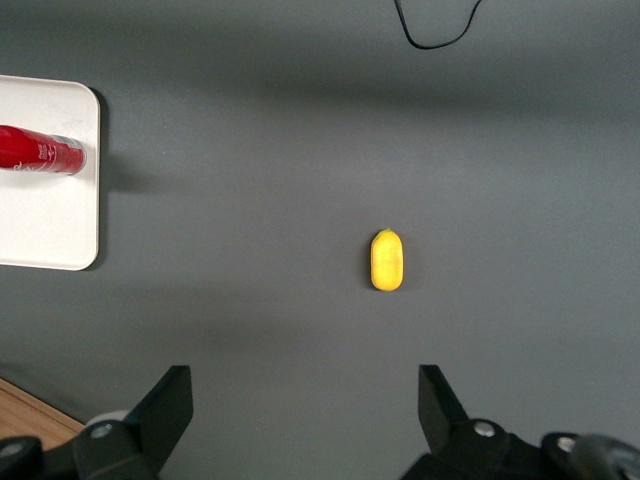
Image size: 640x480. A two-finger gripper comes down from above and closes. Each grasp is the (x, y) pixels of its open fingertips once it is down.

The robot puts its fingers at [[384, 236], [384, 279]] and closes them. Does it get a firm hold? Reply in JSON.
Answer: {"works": false, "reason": "too_narrow"}

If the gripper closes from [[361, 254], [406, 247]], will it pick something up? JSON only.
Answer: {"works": true}

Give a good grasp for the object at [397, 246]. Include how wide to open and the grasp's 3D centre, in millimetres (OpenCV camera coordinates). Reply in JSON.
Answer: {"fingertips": [[362, 259], [406, 257]], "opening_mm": 63, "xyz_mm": [86, 26, 553]}

